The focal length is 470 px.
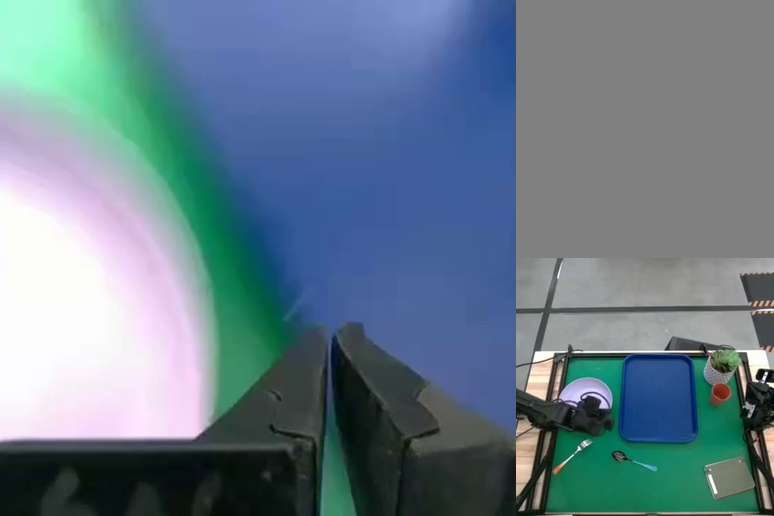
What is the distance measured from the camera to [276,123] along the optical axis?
25.1 centimetres

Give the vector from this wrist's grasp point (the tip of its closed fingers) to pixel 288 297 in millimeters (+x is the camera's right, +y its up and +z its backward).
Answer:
(-3, 2, -103)

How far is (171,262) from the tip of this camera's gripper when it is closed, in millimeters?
110

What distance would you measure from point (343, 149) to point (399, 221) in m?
0.050

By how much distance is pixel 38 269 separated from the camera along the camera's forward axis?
191 mm

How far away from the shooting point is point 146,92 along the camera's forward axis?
9.50 inches

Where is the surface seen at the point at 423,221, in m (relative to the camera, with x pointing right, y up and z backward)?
(0.090, 0.020, -0.248)

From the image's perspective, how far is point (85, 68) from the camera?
0.778 feet

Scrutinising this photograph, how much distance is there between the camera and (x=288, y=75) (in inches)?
10.50

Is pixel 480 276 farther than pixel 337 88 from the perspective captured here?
No

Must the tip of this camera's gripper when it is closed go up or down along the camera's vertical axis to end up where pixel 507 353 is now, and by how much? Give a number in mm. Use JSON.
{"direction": "down", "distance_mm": 29}

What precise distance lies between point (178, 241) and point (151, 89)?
3.44 inches

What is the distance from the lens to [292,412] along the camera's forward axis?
0.064 metres

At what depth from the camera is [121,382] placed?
0.182 meters

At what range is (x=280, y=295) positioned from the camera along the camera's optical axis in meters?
0.212

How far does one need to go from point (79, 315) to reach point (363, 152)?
0.552ft

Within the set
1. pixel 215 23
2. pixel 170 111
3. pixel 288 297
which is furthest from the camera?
pixel 215 23

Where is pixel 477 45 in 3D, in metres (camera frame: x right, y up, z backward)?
(0.156, 0.151, -0.319)

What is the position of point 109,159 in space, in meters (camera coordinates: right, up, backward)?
(-0.068, 0.045, -0.218)

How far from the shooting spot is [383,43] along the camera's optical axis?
0.296m

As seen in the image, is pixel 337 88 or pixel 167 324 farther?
pixel 337 88

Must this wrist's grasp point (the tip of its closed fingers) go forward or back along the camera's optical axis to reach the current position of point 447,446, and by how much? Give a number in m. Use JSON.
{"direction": "back", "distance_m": 0.059}

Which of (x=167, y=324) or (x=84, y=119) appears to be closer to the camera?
(x=167, y=324)

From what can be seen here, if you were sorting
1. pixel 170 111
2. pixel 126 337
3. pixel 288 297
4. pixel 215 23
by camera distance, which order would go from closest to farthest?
1. pixel 126 337
2. pixel 288 297
3. pixel 170 111
4. pixel 215 23

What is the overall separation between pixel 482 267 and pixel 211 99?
17.1cm

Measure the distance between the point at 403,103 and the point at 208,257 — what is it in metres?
0.161

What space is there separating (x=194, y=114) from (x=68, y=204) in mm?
79
